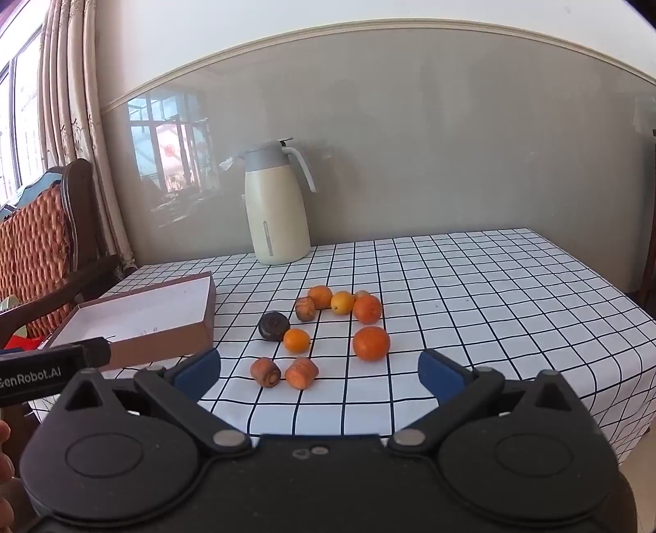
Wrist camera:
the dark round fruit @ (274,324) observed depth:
0.40 metres
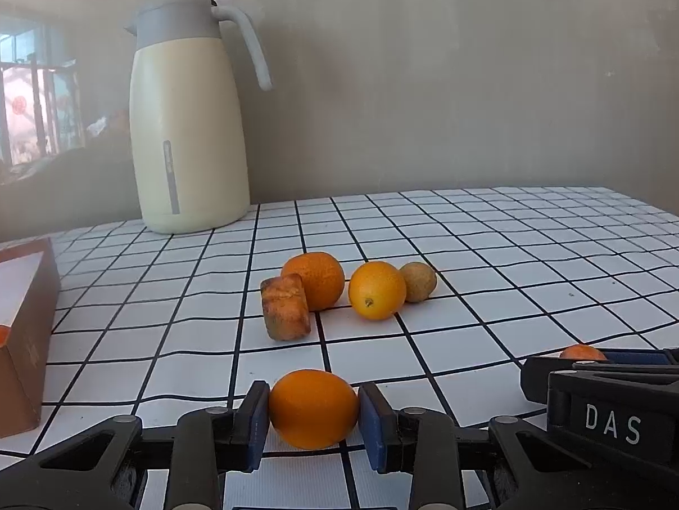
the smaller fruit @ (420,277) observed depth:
0.25 metres
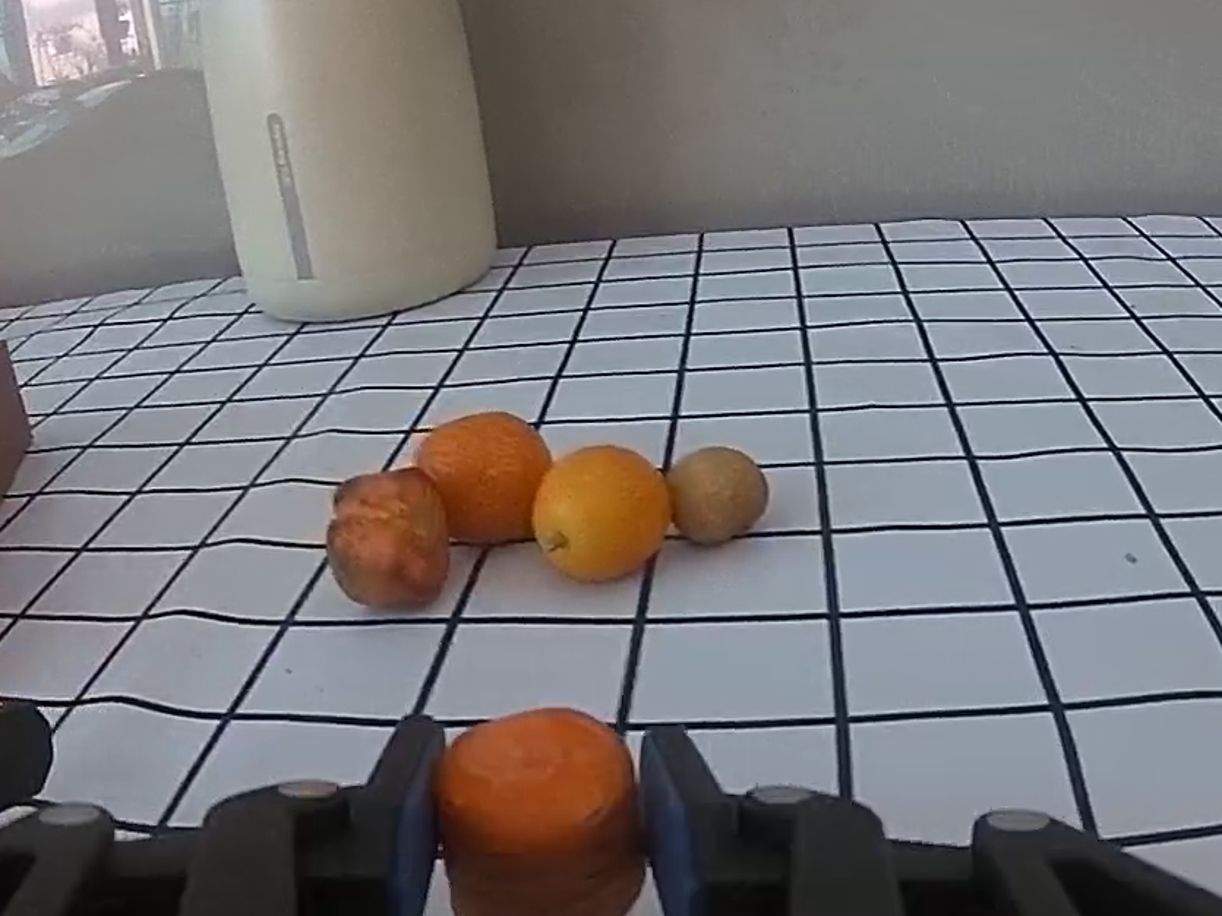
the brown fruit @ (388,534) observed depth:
0.27 metres
